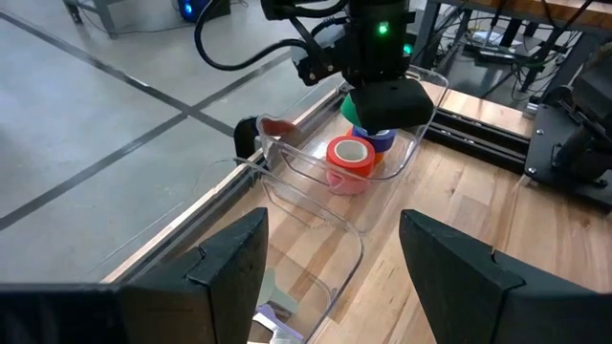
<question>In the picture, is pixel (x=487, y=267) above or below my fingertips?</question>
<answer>below</answer>
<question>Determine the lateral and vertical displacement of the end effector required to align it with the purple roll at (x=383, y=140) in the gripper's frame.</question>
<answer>right: 9.2 centimeters; down: 4.6 centimeters</answer>
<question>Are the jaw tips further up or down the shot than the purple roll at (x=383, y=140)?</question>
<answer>down</answer>
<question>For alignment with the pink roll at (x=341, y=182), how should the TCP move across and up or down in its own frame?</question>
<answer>right: 3.3 centimeters; down: 9.3 centimeters</answer>
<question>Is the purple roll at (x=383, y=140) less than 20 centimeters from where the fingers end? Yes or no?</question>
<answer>no</answer>
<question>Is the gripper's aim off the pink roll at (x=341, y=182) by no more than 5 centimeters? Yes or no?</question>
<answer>no</answer>
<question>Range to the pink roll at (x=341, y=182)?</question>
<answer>40.7 centimeters</answer>
